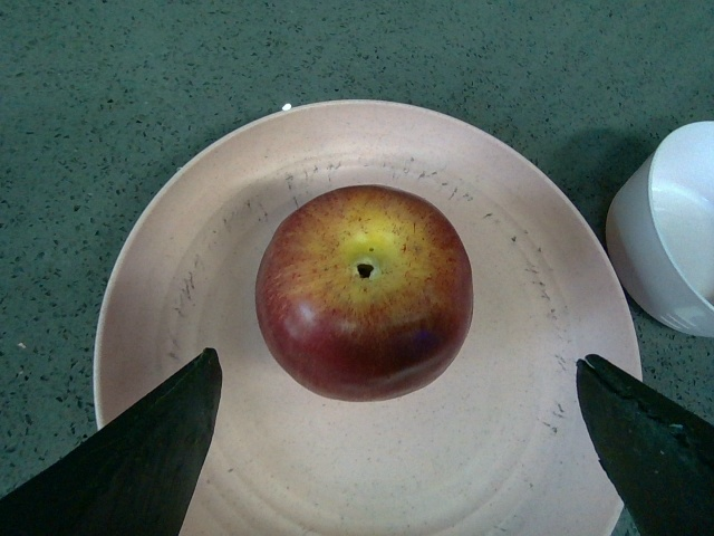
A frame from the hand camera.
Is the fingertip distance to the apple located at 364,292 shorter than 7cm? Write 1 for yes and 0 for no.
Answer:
1
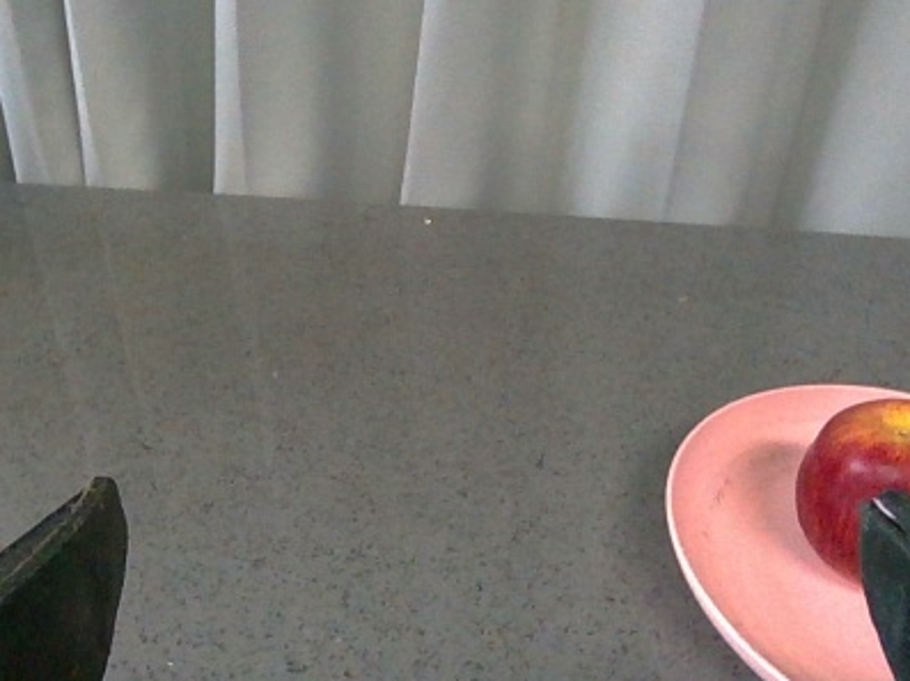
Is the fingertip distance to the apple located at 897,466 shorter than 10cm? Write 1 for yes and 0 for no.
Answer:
0
